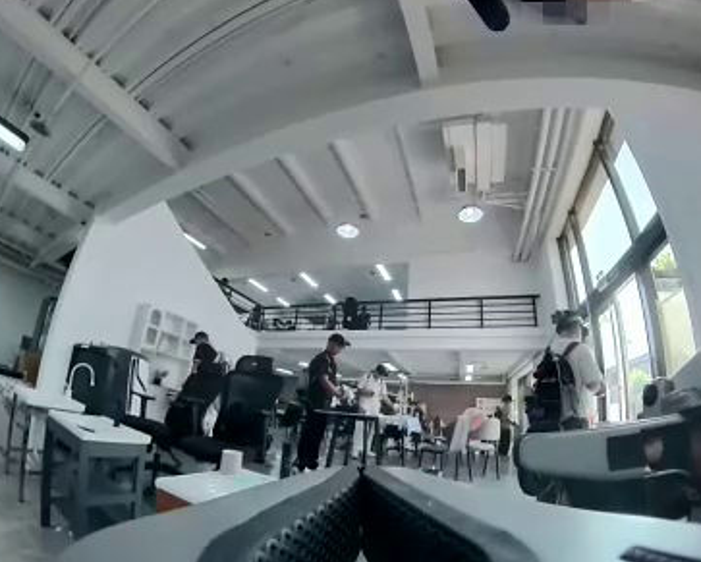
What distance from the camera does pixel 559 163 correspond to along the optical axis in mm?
4249

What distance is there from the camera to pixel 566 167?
4087 millimetres

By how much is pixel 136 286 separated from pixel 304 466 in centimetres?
343.9

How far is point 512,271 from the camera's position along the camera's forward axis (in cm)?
684.5

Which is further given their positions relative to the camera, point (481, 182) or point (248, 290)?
point (248, 290)

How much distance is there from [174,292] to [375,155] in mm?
5088

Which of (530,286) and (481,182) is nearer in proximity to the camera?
(481,182)

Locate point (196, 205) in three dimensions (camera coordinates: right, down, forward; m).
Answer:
(-4.710, -2.410, 8.390)

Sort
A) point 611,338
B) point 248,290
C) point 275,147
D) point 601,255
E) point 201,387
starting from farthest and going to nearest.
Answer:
point 248,290 → point 601,255 → point 611,338 → point 201,387 → point 275,147

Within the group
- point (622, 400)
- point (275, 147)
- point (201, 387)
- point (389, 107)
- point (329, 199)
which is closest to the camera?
point (389, 107)

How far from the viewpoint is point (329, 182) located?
773.3 cm

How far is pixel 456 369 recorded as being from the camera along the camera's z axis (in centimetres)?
682.6

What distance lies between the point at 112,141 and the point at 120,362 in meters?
2.034

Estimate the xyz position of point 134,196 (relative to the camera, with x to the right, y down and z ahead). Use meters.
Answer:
(-2.010, -0.854, 2.376)

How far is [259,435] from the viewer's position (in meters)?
1.885

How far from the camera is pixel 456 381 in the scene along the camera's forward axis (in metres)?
6.969

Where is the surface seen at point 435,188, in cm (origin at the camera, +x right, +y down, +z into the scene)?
(208.2, -233.8, 702.7)

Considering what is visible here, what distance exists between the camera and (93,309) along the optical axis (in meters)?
2.983

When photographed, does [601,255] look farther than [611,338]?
Yes

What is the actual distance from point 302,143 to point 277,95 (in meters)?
0.383

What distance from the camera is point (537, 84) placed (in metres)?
1.284

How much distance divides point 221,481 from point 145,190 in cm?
252.8

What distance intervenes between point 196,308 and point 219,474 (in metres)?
4.506
